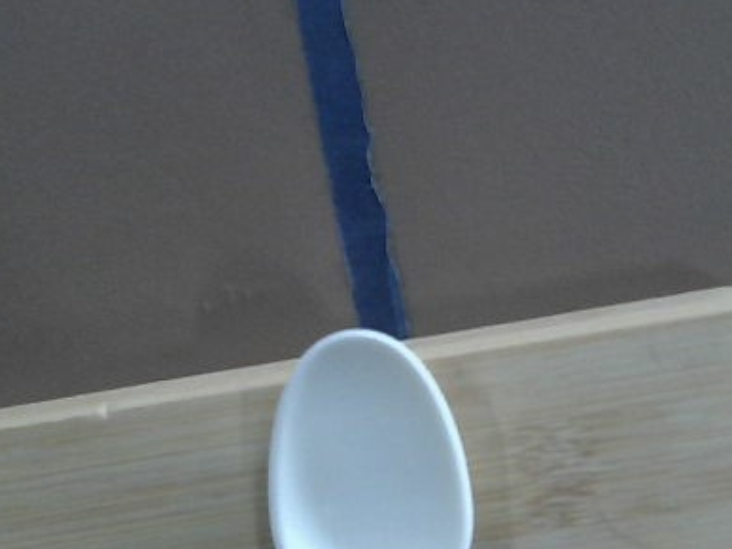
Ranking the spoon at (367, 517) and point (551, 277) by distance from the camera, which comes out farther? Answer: point (551, 277)
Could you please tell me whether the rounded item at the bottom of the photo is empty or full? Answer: It's empty
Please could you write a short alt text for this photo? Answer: White spoon over pale wood, near blue tape
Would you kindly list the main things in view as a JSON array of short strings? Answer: ["white spoon", "strip of blue tape", "light wooden surface", "grey-brown surface"]
